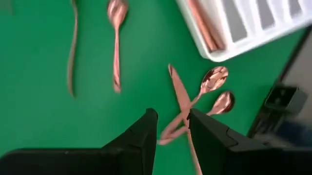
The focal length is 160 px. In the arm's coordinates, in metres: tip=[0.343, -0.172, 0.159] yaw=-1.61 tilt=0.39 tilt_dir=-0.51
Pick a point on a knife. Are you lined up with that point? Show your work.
Knife: at (178, 92)
Spot straight below the gripper: (146, 99)
Error right in the image ≈ 0.056 m
Error up in the image ≈ 0.012 m
Image right, in the arm's axes = (cos(yaw), sin(yaw)) = (cos(-1.61), sin(-1.61)) = (-0.039, -0.999)
Image up, in the arm's axes = (-sin(yaw), cos(yaw)) = (0.999, -0.039)
Move = error right × image right + error up × image up = 0.056 × (-0.039, -0.999) + 0.012 × (0.999, -0.039) = (0.010, -0.056) m
New position = tip + move = (0.343, -0.172) + (0.010, -0.056) = (0.353, -0.228) m
Distance to move = √(0.010² + (-0.056)²) = 0.057 m
Lined up (within 0.02 m)? 0.057 ≥ 0.02, so no
